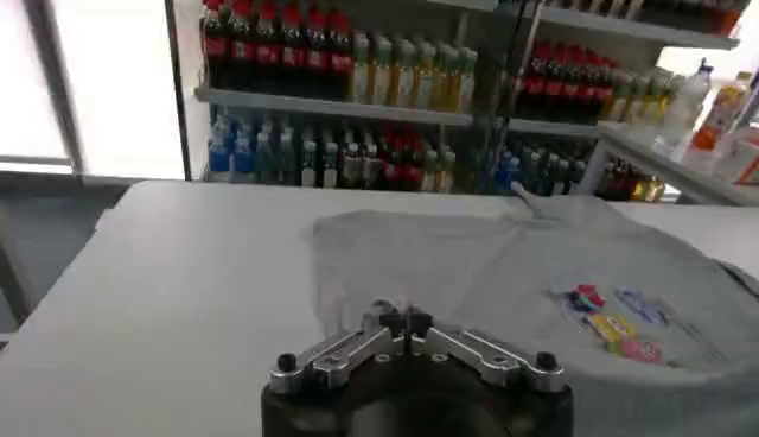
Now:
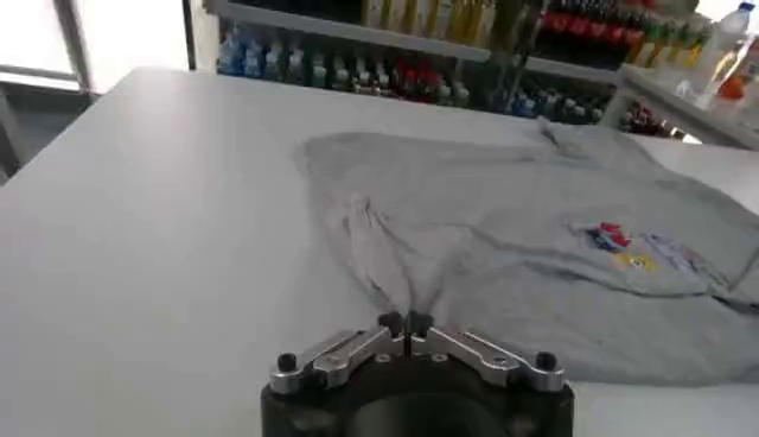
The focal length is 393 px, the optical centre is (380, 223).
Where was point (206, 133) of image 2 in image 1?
[207, 254]
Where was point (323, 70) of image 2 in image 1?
[313, 144]
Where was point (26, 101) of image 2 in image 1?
[22, 188]
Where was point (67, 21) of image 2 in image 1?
[63, 112]
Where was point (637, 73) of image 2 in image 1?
[613, 128]
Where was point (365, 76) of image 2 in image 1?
[354, 147]
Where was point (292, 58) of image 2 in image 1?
[282, 136]
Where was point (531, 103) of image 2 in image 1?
[516, 160]
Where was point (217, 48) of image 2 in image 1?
[209, 130]
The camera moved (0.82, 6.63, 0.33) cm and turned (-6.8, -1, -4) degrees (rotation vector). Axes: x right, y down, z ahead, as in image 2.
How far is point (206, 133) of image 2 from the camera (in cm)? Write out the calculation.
Match in image 1: (207, 254)
Lens distortion: small
With the camera's turn undone = (207, 254) rotated by (6.8, 1, 4) degrees = (215, 195)
Disparity in y = 195 - 133 = 62 px
Pixels from centre = 195 - 223 = -28 px
Depth = (focal length * move down - pixels from centre * move ahead) / disparity = (393 * 6.63 - (-28) * 0.33) / 62 = (2605.59 - (-9.24)) / 62 = 2614.83 / 62 = 42.2 cm
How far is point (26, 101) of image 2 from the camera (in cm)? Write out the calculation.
Match in image 1: (22, 188)
Lens distortion: small
With the camera's turn undone = (22, 188) rotated by (6.8, 1, 4) degrees = (32, 116)
Disparity in y = 116 - 101 = 15 px
Pixels from centre = 116 - 223 = -107 px
Depth = (focal length * move down - pixels from centre * move ahead) / disparity = (393 * 6.63 - (-107) * 0.33) / 15 = (2605.59 - (-35.31)) / 15 = 2640.9 / 15 = 176.1 cm
